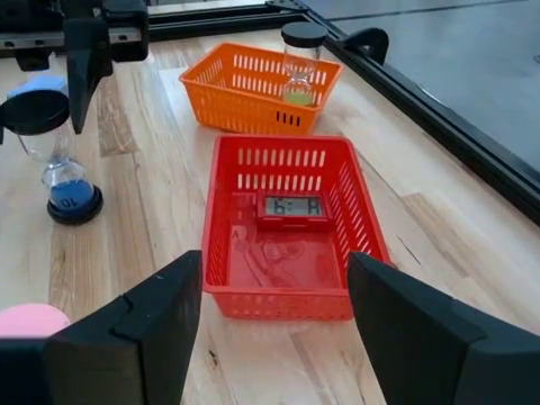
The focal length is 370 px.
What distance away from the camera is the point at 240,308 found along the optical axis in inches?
9.15

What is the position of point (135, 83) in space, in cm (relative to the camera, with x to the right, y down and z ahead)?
(-18.1, -16.0, 47.9)

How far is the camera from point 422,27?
333.3 cm

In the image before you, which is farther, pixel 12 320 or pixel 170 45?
pixel 170 45

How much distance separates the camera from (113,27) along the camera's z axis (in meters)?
0.274

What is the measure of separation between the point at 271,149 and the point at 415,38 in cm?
334.4

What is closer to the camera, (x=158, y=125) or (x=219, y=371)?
(x=219, y=371)

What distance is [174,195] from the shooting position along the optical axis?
0.332 metres

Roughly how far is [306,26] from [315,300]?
29.0 cm

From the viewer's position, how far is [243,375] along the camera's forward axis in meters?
0.223

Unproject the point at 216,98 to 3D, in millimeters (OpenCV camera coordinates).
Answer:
(-57, -110, 382)

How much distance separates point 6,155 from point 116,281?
21.2 centimetres

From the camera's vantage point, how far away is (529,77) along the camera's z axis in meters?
2.702

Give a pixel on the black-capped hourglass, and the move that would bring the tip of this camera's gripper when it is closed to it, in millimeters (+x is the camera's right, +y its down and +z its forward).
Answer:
[50, 146], offset (-159, -59, 139)

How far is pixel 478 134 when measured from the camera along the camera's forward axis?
41.2cm

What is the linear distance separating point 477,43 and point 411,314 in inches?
145.37

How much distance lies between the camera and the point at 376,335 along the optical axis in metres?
0.089

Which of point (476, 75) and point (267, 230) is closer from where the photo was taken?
point (267, 230)
